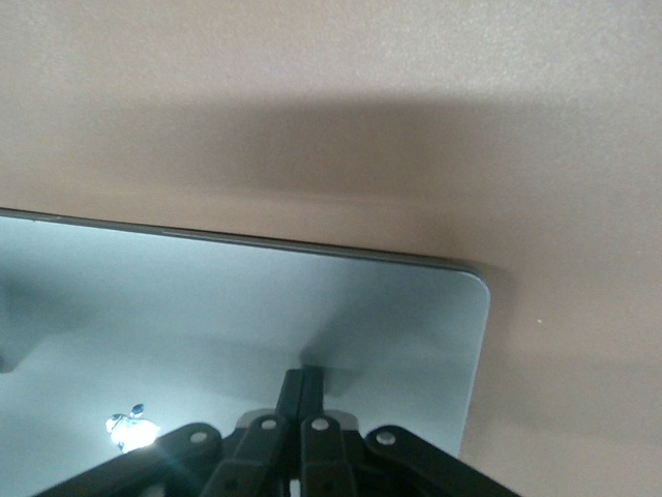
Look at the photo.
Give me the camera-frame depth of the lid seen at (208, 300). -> ~16.2 cm
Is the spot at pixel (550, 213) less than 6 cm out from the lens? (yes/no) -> no
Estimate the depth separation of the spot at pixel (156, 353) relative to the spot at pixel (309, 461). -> ~8.3 cm
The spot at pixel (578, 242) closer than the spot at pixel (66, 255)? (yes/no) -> yes
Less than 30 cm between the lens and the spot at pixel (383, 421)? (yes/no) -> yes
